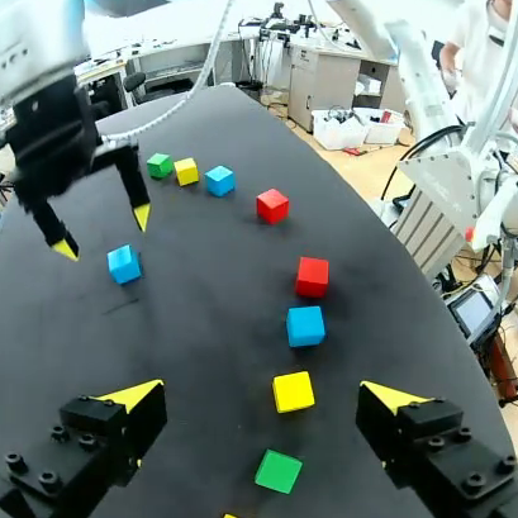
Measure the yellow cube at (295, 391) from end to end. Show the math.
Real size ≈ 3.4 cm
Edge pixels: (273, 396), (312, 388)
Apparent size = sqrt((312 - 273)^2 + (396 - 388)^2) = 40 px
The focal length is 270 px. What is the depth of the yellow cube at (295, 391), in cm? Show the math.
Distance = focal length * real size / apparent size = 270 * 3.4 / 40 = 22.9 cm
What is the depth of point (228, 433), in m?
0.22
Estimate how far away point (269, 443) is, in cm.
21.6
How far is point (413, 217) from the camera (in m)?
0.59
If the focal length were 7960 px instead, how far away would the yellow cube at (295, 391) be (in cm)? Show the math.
Distance = focal length * real size / apparent size = 7960 * 3.4 / 40 = 676.6 cm
